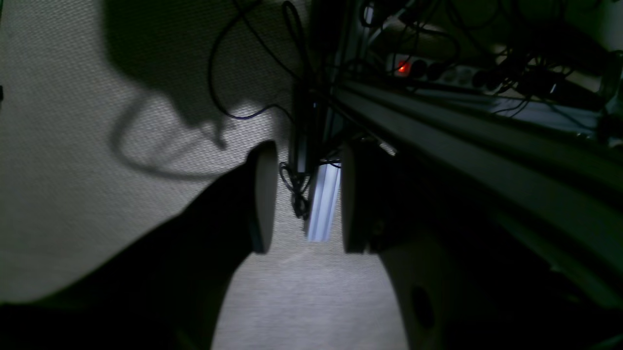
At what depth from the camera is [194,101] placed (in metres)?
0.587

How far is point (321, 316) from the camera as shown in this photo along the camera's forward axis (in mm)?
924

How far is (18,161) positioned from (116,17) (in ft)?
1.312

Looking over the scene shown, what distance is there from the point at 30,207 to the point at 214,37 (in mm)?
609

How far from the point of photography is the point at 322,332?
0.957m

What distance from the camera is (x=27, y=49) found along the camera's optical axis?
1.659ft

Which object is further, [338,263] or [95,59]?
[338,263]

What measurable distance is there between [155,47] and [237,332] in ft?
2.865

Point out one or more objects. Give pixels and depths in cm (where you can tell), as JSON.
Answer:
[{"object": "metal frame rail", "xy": [438, 141]}, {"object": "beige woven floor", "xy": [58, 194], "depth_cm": 62.4}]

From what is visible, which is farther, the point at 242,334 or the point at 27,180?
the point at 242,334

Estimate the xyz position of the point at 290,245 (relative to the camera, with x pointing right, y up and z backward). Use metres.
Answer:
(-0.079, -0.204, -0.793)

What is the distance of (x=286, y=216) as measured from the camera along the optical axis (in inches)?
29.68

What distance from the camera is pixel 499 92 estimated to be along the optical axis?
67.5 cm

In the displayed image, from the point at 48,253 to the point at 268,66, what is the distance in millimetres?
747

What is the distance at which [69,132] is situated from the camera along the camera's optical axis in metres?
0.575

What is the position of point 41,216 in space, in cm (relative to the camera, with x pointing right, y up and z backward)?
(-67.7, -9.4, -63.7)

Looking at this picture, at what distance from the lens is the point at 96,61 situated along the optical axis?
1.744 feet
